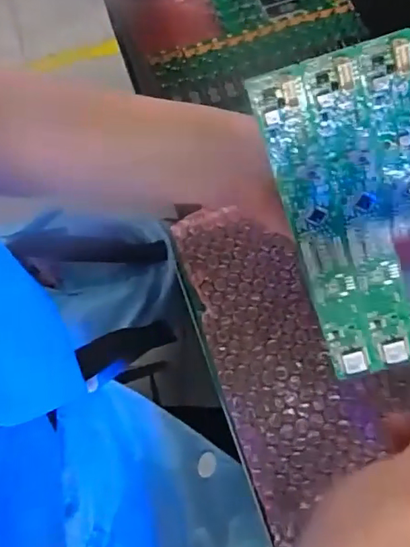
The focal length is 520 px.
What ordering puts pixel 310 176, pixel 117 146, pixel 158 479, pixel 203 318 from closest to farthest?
pixel 310 176 < pixel 117 146 < pixel 203 318 < pixel 158 479

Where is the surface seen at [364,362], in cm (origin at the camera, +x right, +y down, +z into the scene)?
(10.0, 5.5, 33.0)

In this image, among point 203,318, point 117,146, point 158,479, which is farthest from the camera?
point 158,479

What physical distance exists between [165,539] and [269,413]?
0.154m

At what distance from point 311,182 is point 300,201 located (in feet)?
0.038

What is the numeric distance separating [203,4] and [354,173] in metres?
0.722

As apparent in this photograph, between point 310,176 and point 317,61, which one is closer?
point 317,61

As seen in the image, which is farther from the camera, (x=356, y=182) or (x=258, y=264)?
(x=258, y=264)

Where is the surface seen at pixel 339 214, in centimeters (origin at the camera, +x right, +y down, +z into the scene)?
(7.1, -3.1, 26.9)

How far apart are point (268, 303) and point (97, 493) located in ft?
0.622

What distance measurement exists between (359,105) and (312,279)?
0.104 metres

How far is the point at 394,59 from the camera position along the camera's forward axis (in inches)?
8.60

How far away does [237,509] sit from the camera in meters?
0.474

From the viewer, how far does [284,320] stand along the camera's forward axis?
1.342 feet

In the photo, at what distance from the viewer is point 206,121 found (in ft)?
0.993

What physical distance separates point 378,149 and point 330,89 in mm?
40

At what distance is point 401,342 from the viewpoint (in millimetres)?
322

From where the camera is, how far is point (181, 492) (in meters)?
0.467

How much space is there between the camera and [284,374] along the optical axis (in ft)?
1.311

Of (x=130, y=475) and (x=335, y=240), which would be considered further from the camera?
(x=130, y=475)

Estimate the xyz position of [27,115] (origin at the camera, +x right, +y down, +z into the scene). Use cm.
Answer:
(-10.6, -9.5, 31.2)

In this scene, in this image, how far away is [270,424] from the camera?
393mm

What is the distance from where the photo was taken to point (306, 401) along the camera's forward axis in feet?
1.290
